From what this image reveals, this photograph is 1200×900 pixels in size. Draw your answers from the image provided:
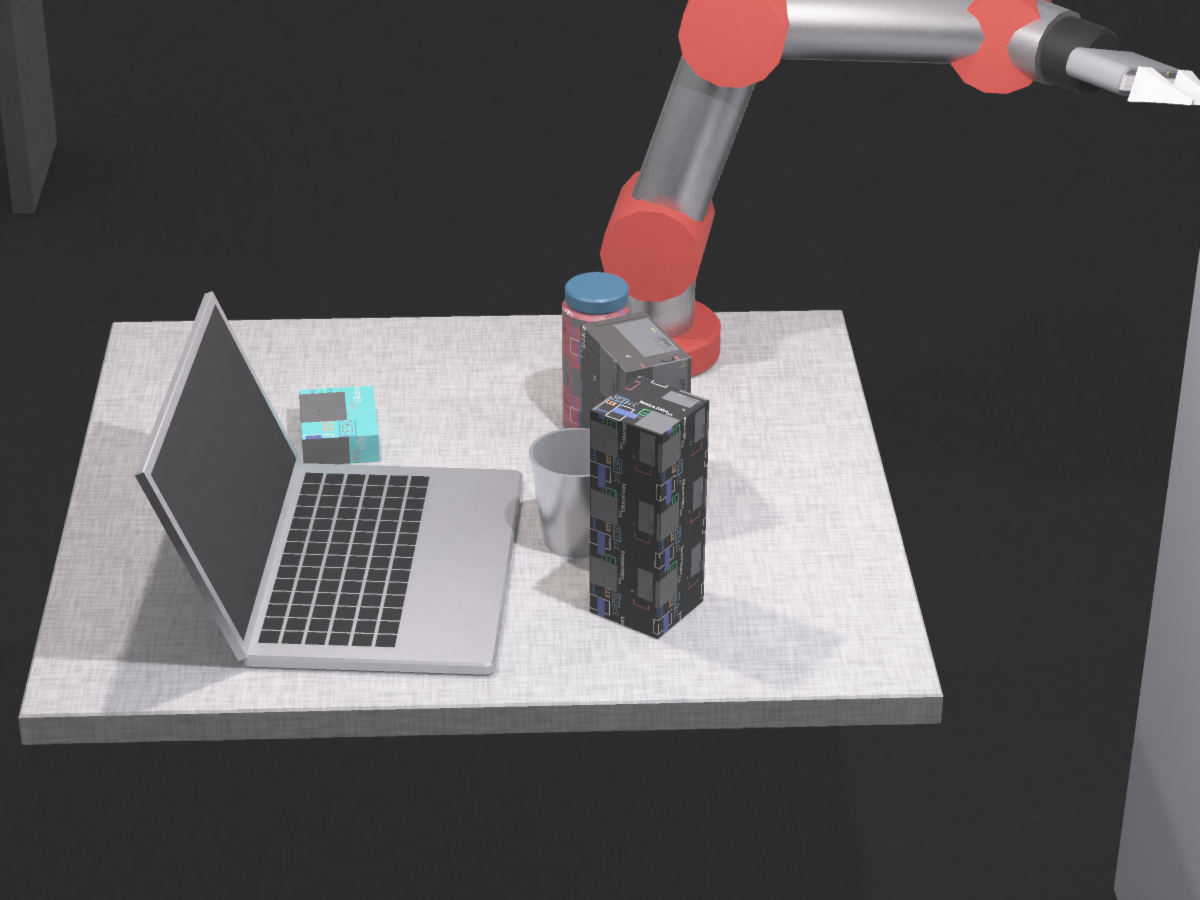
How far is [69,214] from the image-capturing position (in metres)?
4.62

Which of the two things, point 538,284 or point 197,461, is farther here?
point 538,284

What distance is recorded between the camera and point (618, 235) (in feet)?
8.13

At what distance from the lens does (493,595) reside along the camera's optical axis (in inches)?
86.98

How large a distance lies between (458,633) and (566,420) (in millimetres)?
345

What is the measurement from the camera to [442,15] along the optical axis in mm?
5422

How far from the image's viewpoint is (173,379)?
2.18 meters

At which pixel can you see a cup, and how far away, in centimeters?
[563, 489], 223.5 centimeters

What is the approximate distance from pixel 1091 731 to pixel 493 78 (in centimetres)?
224.3

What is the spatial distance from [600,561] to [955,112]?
9.859 feet

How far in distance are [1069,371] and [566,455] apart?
2.01 metres

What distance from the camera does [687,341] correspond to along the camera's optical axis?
2.54 metres

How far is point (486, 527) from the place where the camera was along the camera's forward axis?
2299mm

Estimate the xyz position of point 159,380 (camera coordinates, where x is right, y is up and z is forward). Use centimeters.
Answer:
(-42.1, 6.6, 254.3)

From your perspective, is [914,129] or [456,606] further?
[914,129]

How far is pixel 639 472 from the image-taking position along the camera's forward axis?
210.7 centimetres

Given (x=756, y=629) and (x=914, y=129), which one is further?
(x=914, y=129)

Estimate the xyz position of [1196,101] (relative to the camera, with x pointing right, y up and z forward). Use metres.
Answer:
(0.539, 0.315, 2.405)
